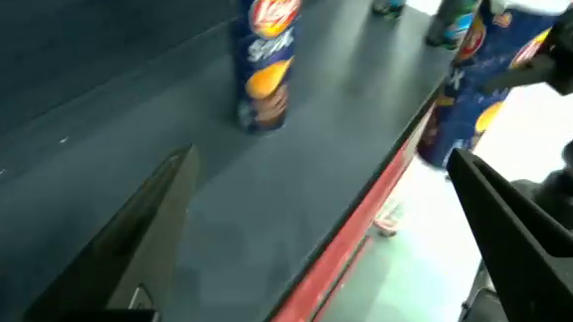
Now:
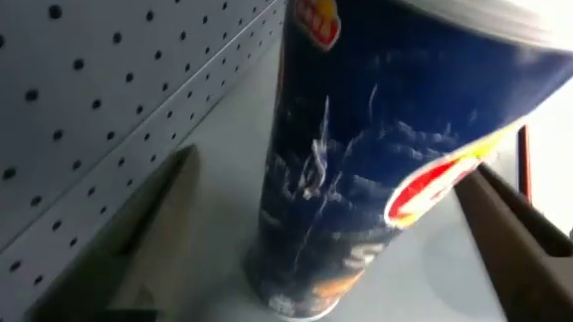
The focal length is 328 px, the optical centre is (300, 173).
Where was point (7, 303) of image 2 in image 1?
[133, 94]
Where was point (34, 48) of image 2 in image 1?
out of view
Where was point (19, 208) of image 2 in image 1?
[147, 50]
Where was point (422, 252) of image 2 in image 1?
[334, 123]
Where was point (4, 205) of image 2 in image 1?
[143, 45]
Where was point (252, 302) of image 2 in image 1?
[236, 123]
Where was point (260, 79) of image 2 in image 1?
hidden
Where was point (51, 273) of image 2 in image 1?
[149, 93]
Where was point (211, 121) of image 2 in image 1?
hidden
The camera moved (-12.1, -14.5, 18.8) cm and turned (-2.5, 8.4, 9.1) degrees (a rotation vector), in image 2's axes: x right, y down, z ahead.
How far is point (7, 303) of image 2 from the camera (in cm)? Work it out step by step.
In image 1: (133, 94)
Lens distortion: small
With the camera's turn undone = (133, 94) rotated by (2.5, -8.4, -9.1) degrees = (52, 105)
Disparity in y = 105 - 303 = -198 px
Pixels from centre = 105 - 173 = -68 px
Depth = (focal length * move down - pixels from centre * move ahead) / disparity = (328 * (-14.5) - (-68) * 18.8) / (-198) = (-4756 - (-1278.4)) / (-198) = -3477.6 / (-198) = 17.6 cm
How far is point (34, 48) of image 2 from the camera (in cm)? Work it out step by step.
In image 1: out of view, so can't triangulate
Depth ≈ 13.5 cm
